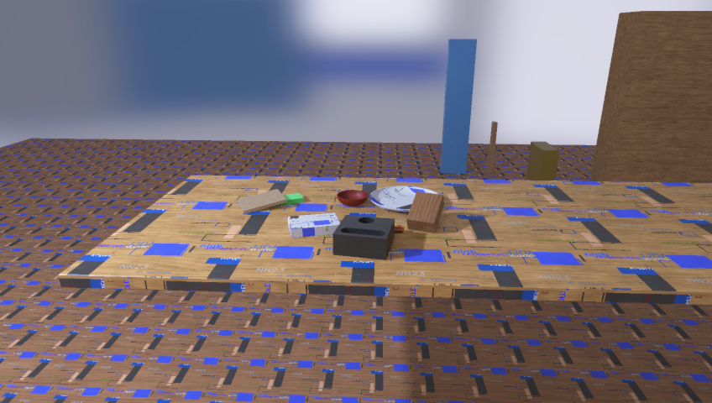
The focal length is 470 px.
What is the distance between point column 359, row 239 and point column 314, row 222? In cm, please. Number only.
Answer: 17.1
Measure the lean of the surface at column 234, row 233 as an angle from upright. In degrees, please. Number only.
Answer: 90
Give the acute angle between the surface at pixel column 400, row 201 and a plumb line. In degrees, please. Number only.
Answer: 90
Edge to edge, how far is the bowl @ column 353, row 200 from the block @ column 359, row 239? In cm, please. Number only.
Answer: 16.3
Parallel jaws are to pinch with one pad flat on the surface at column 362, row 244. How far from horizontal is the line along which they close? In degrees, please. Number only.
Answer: 0
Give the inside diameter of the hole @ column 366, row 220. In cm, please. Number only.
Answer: 3.6
